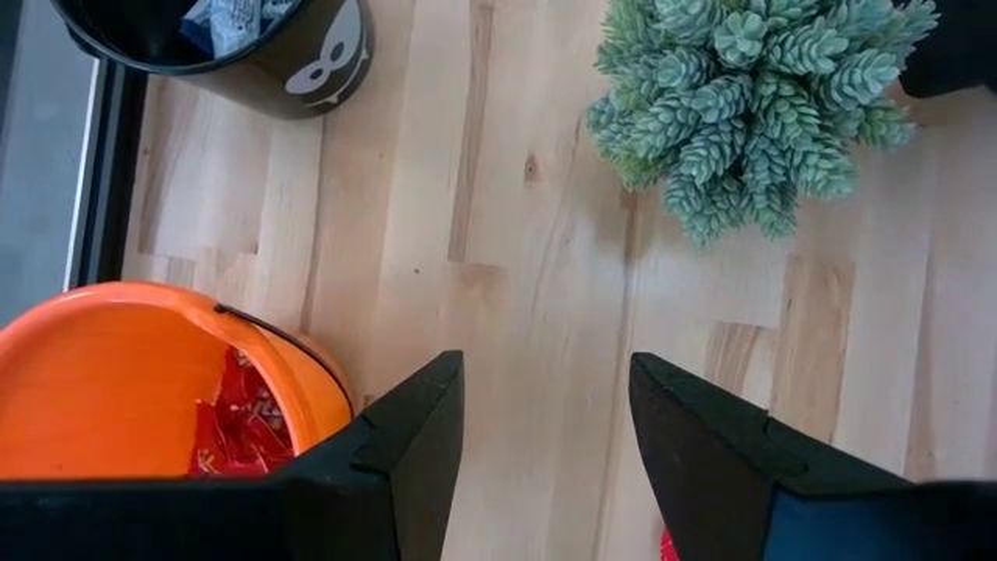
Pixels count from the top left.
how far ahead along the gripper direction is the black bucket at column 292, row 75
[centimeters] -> 19.7
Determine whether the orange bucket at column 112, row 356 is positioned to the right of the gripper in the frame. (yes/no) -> no
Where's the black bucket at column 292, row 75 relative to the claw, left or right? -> left
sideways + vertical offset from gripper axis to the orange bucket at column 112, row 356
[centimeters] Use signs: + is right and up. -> -20.9, -6.5
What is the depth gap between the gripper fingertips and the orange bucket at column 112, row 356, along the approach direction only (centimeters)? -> 12.9
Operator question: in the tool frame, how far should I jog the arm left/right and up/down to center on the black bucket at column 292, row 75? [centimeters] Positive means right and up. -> -12.5, 6.9
